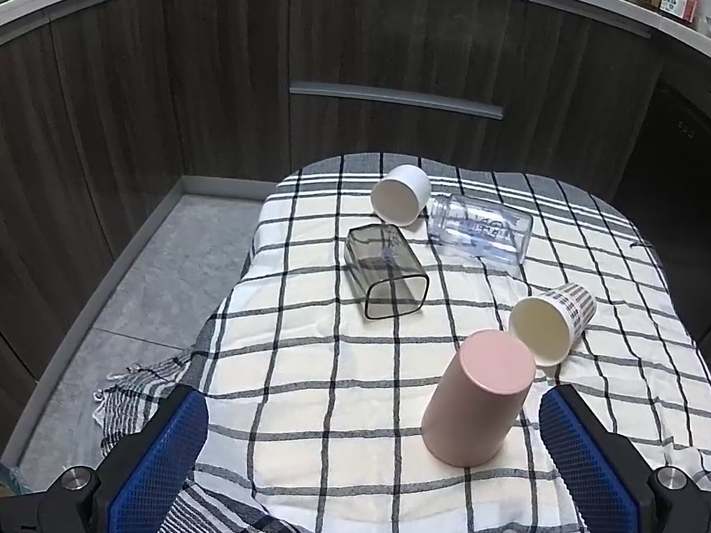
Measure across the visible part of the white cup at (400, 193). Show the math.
Physical size ≈ 6.4 cm
Edges: (384, 177), (420, 213)
Size in the image = √((420 − 384)² + (213 − 177)²) = 51 px
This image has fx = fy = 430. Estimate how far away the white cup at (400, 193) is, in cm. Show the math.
Distance = focal length × physical size ÷ size in the image = 430 × 6.4 ÷ 51 = 54.0 cm
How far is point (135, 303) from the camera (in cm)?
105.1
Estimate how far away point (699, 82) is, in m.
0.709
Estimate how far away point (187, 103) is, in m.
1.164
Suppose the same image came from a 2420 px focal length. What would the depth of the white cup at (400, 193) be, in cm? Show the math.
Distance = focal length × physical size ÷ size in the image = 2420 × 6.4 ÷ 51 = 303.7 cm
